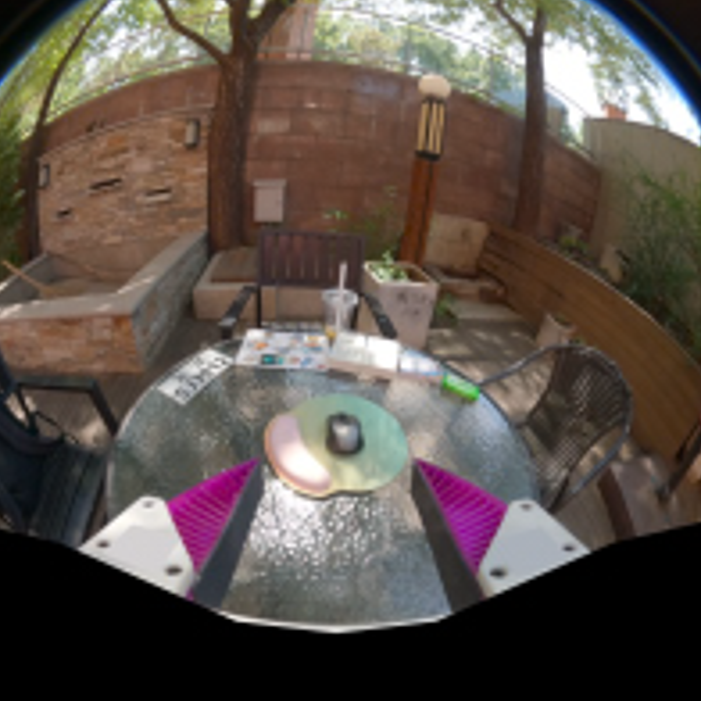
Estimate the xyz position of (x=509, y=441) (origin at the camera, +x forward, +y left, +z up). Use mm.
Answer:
(565, -329, -186)

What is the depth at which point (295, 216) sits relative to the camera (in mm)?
3224

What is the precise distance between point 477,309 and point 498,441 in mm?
2801

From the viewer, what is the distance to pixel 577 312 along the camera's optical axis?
7.456ft

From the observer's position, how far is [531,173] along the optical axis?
2645 mm

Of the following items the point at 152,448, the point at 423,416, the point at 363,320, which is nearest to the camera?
the point at 152,448

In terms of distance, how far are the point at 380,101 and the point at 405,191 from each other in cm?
115.1

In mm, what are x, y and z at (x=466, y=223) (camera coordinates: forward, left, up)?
(3399, -1425, 1534)

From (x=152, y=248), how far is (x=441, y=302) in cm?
313.5

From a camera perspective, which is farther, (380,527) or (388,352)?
(388,352)

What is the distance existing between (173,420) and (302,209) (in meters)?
3.193

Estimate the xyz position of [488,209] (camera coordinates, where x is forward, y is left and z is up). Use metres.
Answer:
(3.503, -1.816, 1.834)

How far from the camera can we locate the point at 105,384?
4.758 ft

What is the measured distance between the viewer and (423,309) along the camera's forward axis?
2.040m

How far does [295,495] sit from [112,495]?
0.302 metres

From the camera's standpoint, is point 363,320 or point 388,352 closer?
point 388,352

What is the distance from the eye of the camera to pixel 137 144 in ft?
6.931

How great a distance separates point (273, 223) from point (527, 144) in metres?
3.118

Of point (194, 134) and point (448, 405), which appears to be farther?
point (194, 134)

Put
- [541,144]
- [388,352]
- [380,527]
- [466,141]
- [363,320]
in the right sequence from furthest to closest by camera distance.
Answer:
[466,141], [541,144], [363,320], [388,352], [380,527]

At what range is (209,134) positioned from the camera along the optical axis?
88.76 inches

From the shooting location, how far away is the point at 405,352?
0.773 meters

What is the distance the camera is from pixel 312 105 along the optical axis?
2538 millimetres
